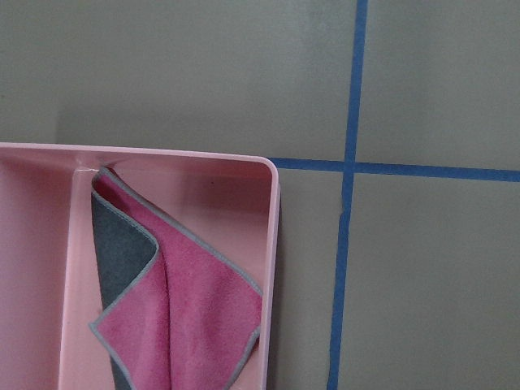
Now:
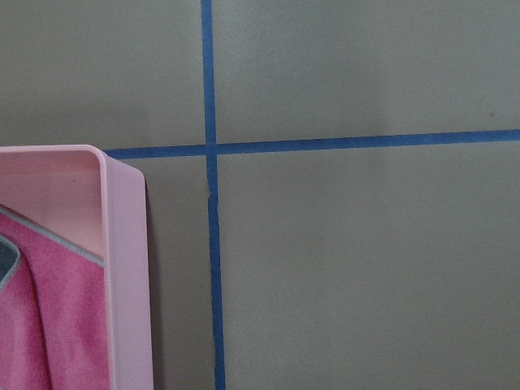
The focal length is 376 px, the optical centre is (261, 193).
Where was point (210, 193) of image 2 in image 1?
[343, 210]
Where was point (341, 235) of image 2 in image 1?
[477, 269]
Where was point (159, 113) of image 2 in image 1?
[301, 127]
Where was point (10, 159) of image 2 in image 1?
[177, 161]
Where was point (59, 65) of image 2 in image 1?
[211, 73]
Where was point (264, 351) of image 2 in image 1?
[381, 374]
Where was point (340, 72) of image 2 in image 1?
[494, 101]
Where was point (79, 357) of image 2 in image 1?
[200, 351]
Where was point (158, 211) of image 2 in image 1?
[290, 222]
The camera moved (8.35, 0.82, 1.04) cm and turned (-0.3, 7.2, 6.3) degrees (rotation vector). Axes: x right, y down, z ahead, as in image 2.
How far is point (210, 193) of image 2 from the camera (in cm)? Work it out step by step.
Match in image 1: (343, 210)
Lens distortion: small
Without the rotation = (343, 210) rotated by (0.3, -7.2, -6.3) degrees = (296, 201)
Shift in x = 296 − 210 = 86 px
Pixels from centre = 296 − 261 = 35 px
Depth = (focal length × move right − pixels from centre × move ahead) / shift = (376 × 8.35 − 35 × 1.04) / 86 = (3139.6 − 36.4) / 86 = 3103.2 / 86 = 36.1 cm
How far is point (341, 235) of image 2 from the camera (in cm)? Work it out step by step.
Match in image 1: (477, 269)
Lens distortion: small
Without the rotation = (477, 269) rotated by (0.3, -7.2, -6.3) degrees = (424, 242)
Shift in x = 424 − 341 = 83 px
Pixels from centre = 424 − 261 = 163 px
Depth = (focal length × move right − pixels from centre × move ahead) / shift = (376 × 8.35 − 163 × 1.04) / 83 = (3139.6 − 169.52) / 83 = 2970.08 / 83 = 35.8 cm
